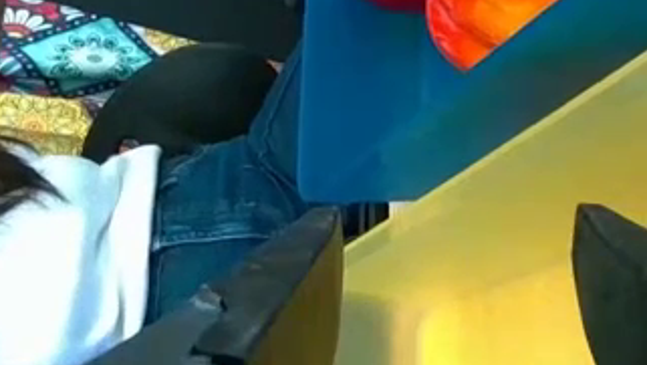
### Check whether the distance from the camera to the point at (420, 232) is below 56 centimeters. Reply YES or NO.
YES

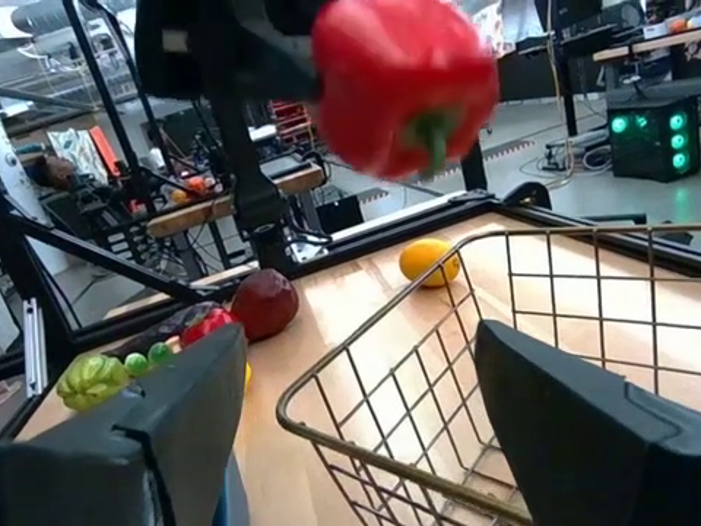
### Check whether the distance from the camera to the point at (343, 155) is below 40 centimeters. Reply YES or NO.
YES

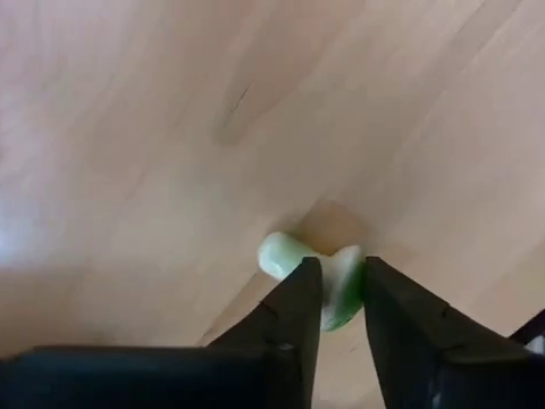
### Check whether the distance from the camera to the point at (466, 312) is below 8 centimeters. Reply YES or NO.
NO

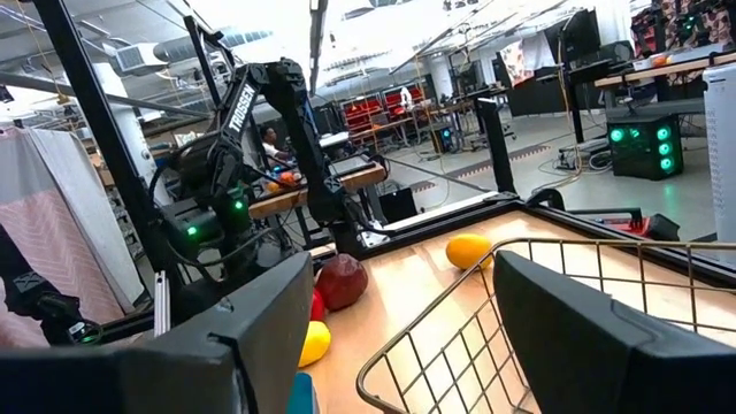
### Check whether the distance from the camera to the point at (662, 48) is below 130 centimeters. Reply YES or NO.
NO

